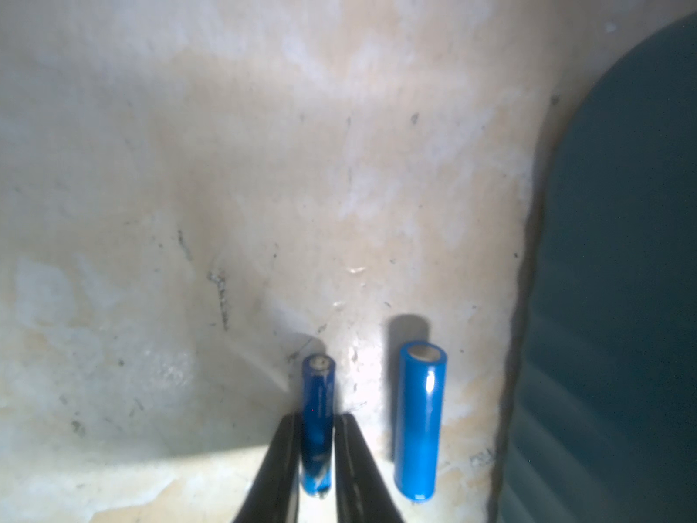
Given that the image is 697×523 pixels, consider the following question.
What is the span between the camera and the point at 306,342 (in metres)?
0.090

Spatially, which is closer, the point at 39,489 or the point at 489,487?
the point at 39,489

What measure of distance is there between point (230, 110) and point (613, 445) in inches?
4.63

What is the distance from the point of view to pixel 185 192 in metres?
0.073

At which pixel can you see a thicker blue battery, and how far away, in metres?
(418, 420), 0.092 metres

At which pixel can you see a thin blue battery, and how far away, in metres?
[318, 393], 0.083 metres

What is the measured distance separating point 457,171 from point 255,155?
58 mm

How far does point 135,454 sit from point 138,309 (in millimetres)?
45

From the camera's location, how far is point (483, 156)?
9.0cm

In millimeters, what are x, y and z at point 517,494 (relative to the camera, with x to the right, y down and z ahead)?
(58, 75, 105)

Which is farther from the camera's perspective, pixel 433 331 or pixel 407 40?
pixel 433 331

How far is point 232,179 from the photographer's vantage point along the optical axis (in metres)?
0.075

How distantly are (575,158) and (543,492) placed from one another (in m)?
0.092

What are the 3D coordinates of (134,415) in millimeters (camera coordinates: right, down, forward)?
(-64, 43, 82)

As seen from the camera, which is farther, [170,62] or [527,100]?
[527,100]

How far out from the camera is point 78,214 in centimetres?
6.8

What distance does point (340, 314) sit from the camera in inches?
3.55

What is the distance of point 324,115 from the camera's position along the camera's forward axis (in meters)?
0.077

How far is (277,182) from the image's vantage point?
3.05 inches

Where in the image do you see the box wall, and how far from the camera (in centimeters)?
(642,272), 6.6 centimeters
